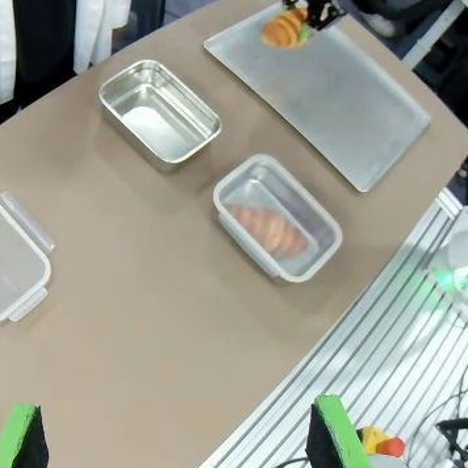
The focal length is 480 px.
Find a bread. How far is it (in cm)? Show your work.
Location: (280, 239)
Opposite edges: (249, 207), (298, 256)
Size in the image = √((298 − 249)² + (256 − 207)²) = 69 px
True size ≈ 10.9 cm
Depth = focal length × true size ÷ size in the image = 480 × 10.9 ÷ 69 = 75.8 cm
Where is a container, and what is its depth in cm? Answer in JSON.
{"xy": [164, 118], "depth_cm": 77.0}
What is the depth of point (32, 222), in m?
0.682
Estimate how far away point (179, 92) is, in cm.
74.8
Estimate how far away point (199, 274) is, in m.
0.705
